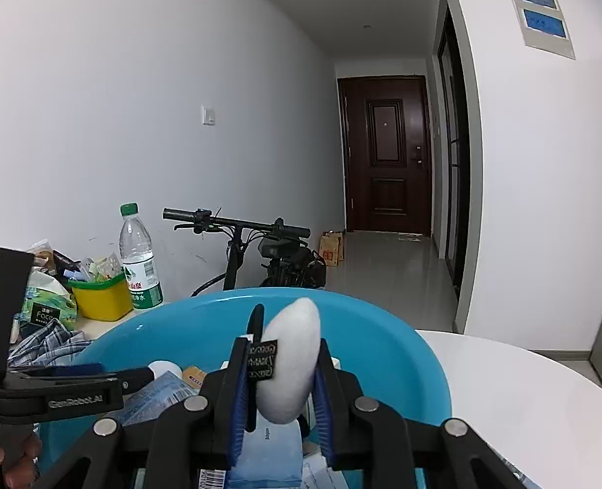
point [353, 80] depth estimate ... 356.9cm
point [269, 86] observed depth ... 176.8cm
the white oval pouch seen at [289, 358] range from camera ... 9.5cm
